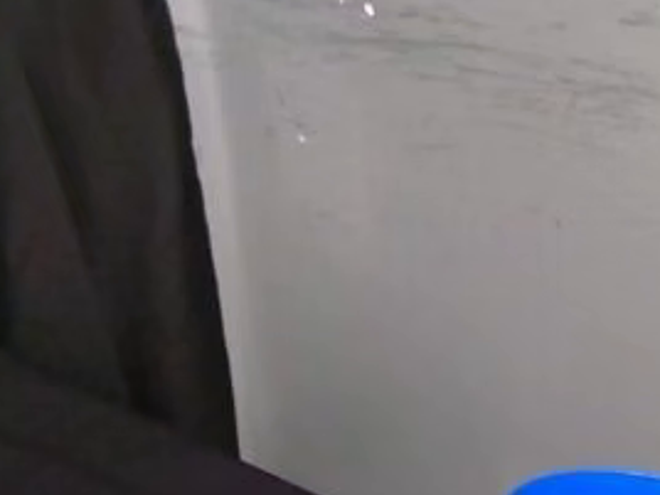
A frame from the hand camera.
greater camera distance (the point at column 321, row 45, the point at column 87, row 439)	The point at column 321, row 45
nearer item, the point at column 626, row 296 vs the point at column 99, row 30	The point at column 626, row 296
which farther the point at column 454, row 444 or the point at column 602, row 328	The point at column 454, row 444
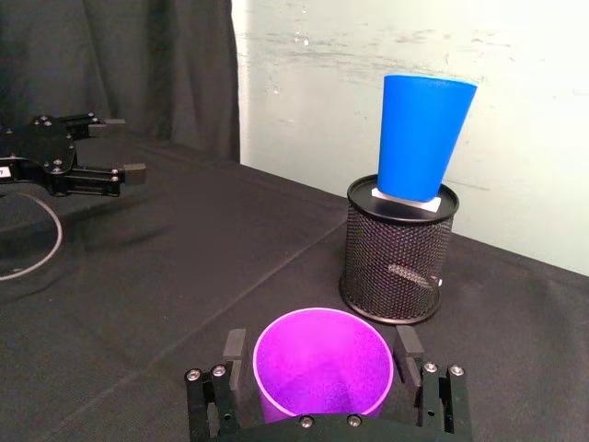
greater camera distance (the blue cup at pixel column 421, row 137, the purple cup at pixel column 322, row 364)	The blue cup
nearer item, the point at column 67, row 131 vs the point at column 247, row 152	The point at column 67, row 131
which farther the point at column 463, row 174 or the point at column 95, row 387	The point at column 463, row 174
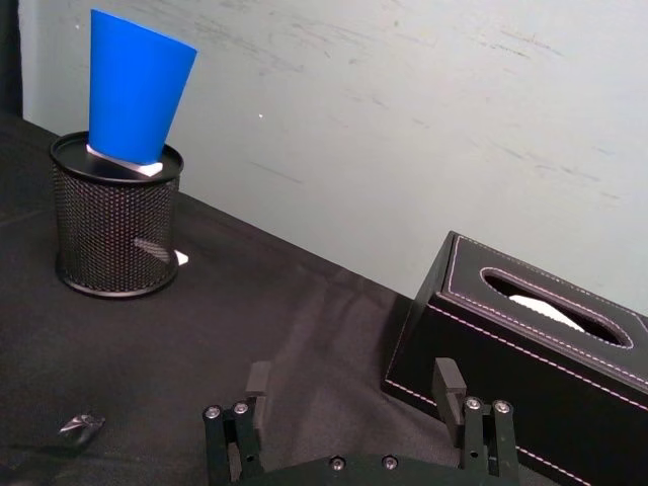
greater camera distance (the black tissue box at pixel column 525, row 344, the point at column 428, row 413)	The point at column 428, row 413
nearer item, the point at column 355, row 181 vs the point at column 118, row 130	The point at column 118, row 130
which farther the blue cup at pixel column 134, row 86 or the point at column 626, row 94	The point at column 626, row 94
